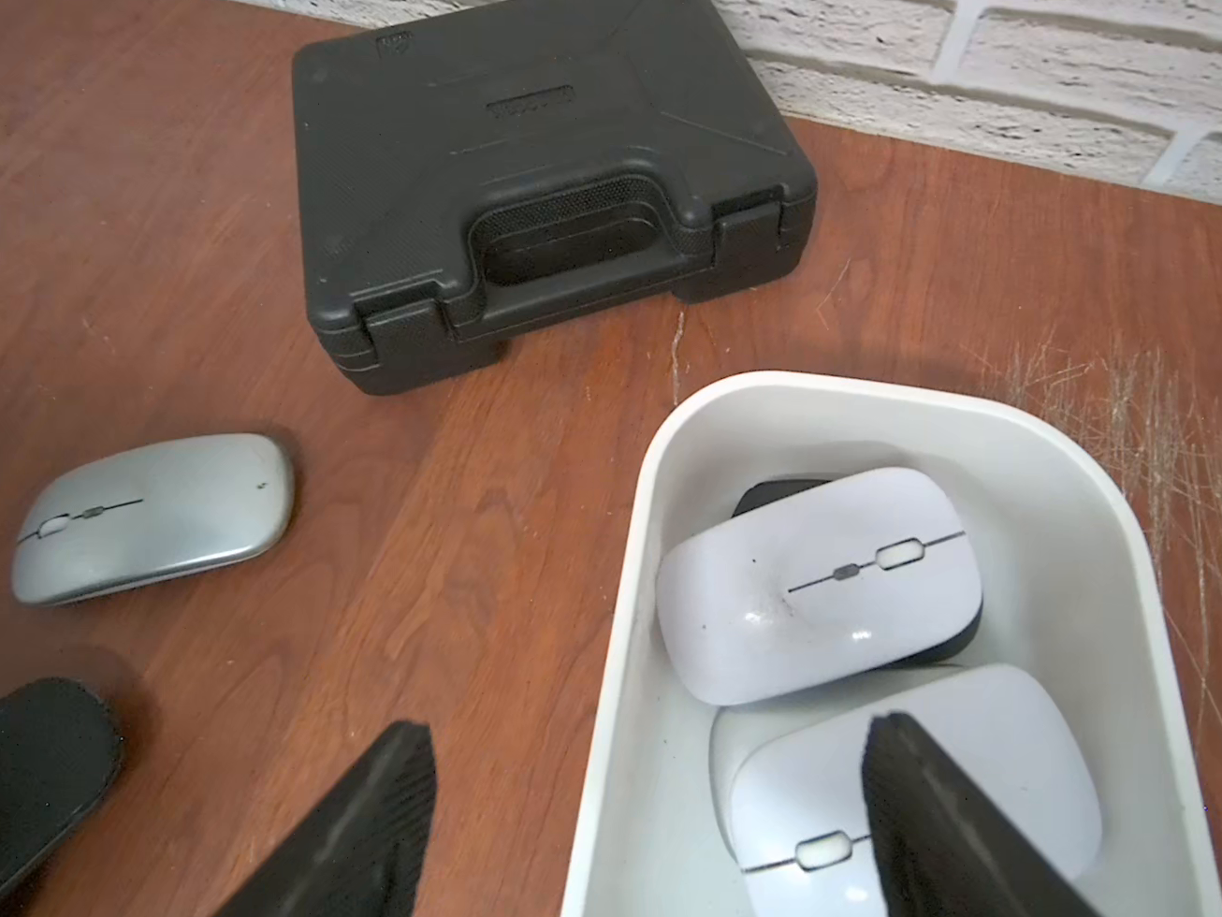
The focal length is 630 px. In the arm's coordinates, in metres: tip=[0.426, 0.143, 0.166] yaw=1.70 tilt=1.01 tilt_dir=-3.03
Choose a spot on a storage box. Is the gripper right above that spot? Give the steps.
Storage box: at (656, 908)
Where the gripper would land: (640, 787)
Offset right in the picture ≈ 0.006 m
Offset up in the picture ≈ -0.033 m
Picture right, in the arm's axes = (cos(yaw), sin(yaw)) = (cos(1.70), sin(1.70)) = (-0.129, 0.992)
Picture up, in the arm's axes = (-sin(yaw), cos(yaw)) = (-0.992, -0.129)
Move = offset right × picture right + offset up × picture up = 0.006 × (-0.129, 0.992) + (-0.033) × (-0.992, -0.129) = (0.032, 0.010) m
Goal = tip + move = (0.426, 0.143) + (0.032, 0.010) = (0.458, 0.153) m
Distance to move = √(0.032² + 0.010²) = 0.034 m
Lined up (within 0.02 m)? 0.034 ≥ 0.02, so no
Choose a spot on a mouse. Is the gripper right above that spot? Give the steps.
Mouse: at (181, 506)
Where the gripper would land: (640, 787)
Offset right in the picture ≈ -0.196 m
Offset up in the picture ≈ 0.093 m
Picture right, in the arm's axes = (cos(yaw), sin(yaw)) = (cos(1.70), sin(1.70)) = (-0.129, 0.992)
Picture up, in the arm's axes = (-sin(yaw), cos(yaw)) = (-0.992, -0.129)
Move = offset right × picture right + offset up × picture up = -0.196 × (-0.129, 0.992) + 0.093 × (-0.992, -0.129) = (-0.067, -0.206) m
Goal = tip + move = (0.426, 0.143) + (-0.067, -0.206) = (0.359, -0.063) m
Distance to move = √((-0.067)² + (-0.206)²) = 0.217 m
Lined up (within 0.02 m)? 0.217 ≥ 0.02, so no
